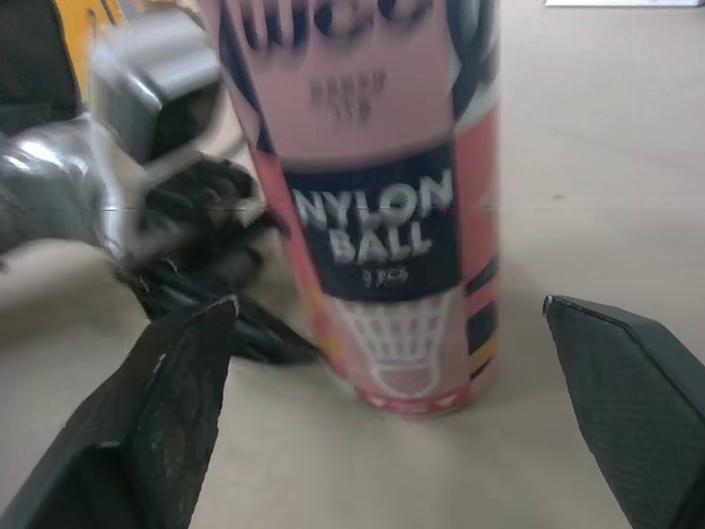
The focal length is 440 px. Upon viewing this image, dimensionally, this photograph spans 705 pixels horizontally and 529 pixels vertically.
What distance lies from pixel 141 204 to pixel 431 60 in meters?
0.143

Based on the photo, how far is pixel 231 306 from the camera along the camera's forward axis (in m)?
0.097

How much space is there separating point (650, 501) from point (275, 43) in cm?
10.0

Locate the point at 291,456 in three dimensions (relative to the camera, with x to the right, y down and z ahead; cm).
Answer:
(-2.0, 6.4, 14.5)

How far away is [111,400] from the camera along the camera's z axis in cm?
6.1

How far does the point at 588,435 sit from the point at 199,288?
156mm

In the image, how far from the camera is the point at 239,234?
0.220m

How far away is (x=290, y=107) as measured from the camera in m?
0.090

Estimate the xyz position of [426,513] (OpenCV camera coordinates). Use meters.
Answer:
(0.021, 0.070, 0.122)

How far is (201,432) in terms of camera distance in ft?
0.248

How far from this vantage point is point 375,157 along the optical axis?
92mm

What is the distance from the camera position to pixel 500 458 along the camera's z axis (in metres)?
0.129

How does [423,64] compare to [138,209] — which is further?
[138,209]

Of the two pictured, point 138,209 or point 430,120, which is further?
point 138,209

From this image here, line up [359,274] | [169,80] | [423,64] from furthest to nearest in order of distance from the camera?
[169,80]
[359,274]
[423,64]

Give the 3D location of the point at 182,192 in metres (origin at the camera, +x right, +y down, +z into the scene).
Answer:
(-0.075, -0.032, 0.193)

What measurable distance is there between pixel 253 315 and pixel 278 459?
0.168 ft

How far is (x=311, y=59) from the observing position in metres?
0.083

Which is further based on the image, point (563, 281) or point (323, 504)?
point (563, 281)

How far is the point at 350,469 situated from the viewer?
0.138 metres

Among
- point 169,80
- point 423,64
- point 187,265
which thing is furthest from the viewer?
point 187,265

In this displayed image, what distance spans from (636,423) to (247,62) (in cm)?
9.5
